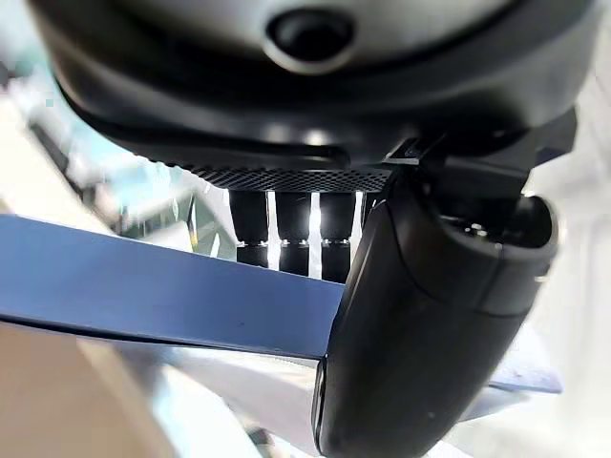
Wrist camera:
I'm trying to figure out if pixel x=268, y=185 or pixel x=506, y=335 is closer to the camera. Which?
Pixel x=506, y=335.
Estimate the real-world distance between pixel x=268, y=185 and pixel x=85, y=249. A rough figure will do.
64 millimetres.
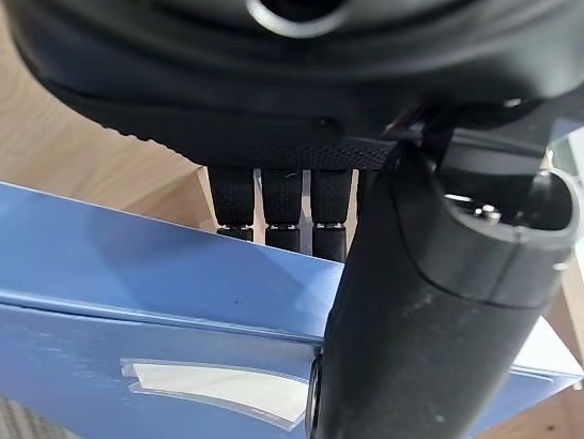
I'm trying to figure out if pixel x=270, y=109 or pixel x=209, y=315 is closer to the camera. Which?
Pixel x=270, y=109.
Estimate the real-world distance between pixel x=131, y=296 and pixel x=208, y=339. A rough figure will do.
26 millimetres.
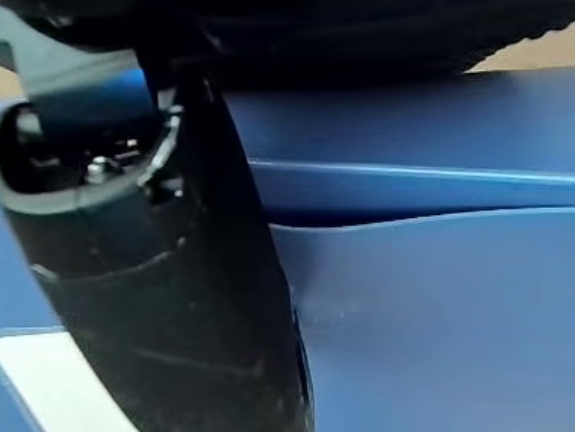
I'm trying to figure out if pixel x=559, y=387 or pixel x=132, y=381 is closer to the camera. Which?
Pixel x=132, y=381.
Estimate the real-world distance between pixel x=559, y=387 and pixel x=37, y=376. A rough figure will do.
145 millimetres.
